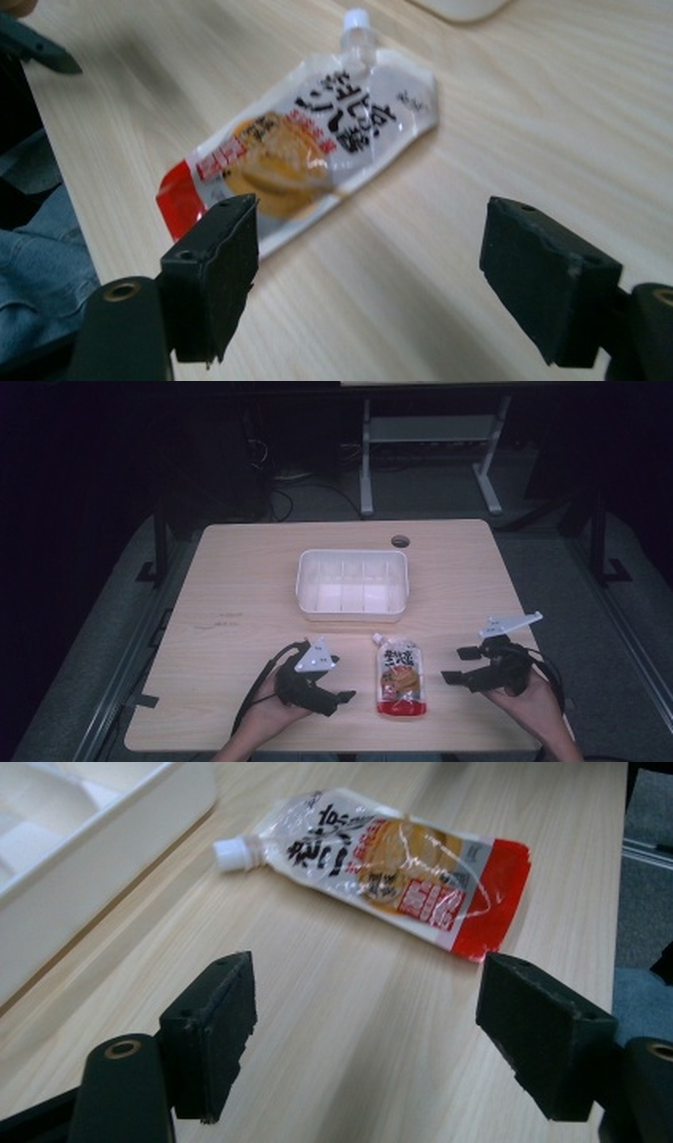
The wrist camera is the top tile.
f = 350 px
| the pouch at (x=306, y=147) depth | 7.0 in |
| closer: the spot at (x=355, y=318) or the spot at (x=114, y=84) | the spot at (x=355, y=318) |
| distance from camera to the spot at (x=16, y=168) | 50.5 in |
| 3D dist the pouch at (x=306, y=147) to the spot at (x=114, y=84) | 8.3 in |
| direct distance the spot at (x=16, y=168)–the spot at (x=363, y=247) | 64.9 in |
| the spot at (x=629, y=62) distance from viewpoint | 6.8 in |
